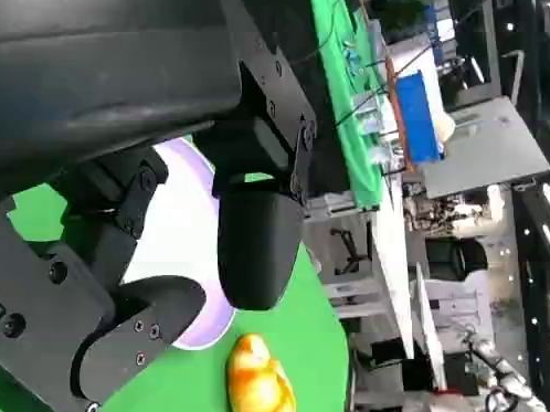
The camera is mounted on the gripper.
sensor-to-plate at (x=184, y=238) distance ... 41.5 cm
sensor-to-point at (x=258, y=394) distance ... 42.6 cm
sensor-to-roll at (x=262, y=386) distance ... 43.2 cm
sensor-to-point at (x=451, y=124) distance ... 130.4 cm
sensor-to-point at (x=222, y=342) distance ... 44.9 cm
